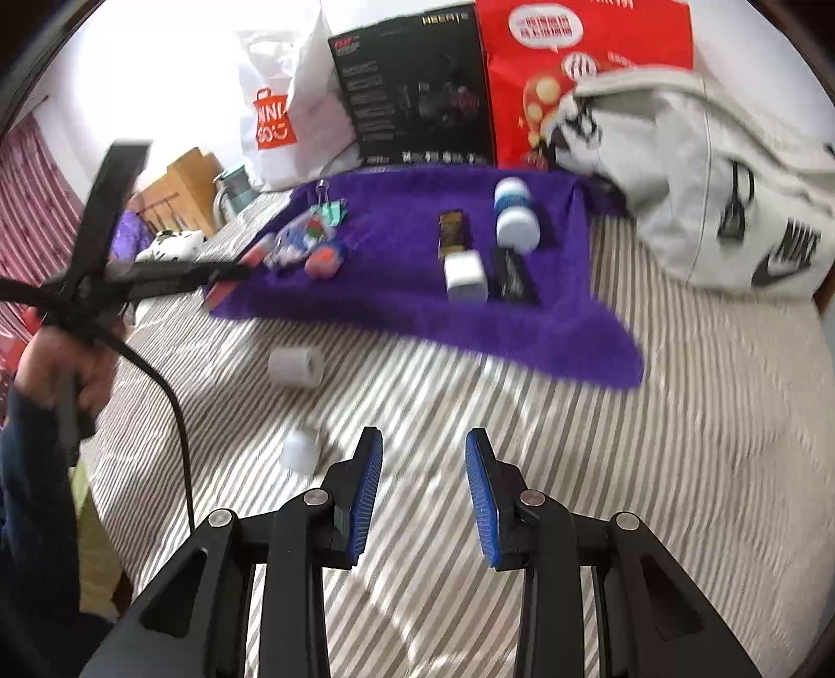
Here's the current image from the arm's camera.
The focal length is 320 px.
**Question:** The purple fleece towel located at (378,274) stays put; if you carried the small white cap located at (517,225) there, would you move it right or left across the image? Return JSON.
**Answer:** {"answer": "left"}

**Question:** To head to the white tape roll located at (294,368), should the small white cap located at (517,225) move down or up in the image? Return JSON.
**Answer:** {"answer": "down"}

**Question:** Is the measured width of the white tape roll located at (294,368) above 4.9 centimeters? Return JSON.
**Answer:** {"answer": false}

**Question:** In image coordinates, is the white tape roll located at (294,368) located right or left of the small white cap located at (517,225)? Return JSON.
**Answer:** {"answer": "left"}

